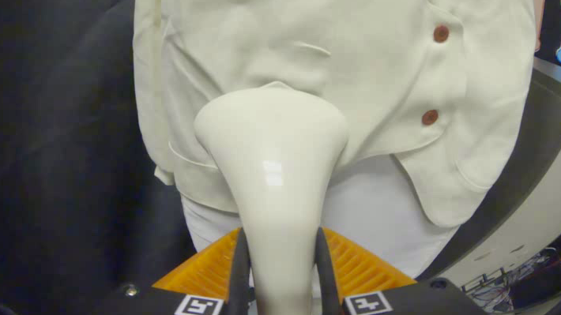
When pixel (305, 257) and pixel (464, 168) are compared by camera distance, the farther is pixel (464, 168).
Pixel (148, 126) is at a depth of 208 millimeters.
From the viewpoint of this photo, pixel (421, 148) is 193 millimeters away.
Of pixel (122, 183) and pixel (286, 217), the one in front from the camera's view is pixel (286, 217).
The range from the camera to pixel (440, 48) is 144 millimeters.
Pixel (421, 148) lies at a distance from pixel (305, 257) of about 142 millimeters.
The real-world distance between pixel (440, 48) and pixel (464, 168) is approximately 130 millimeters.
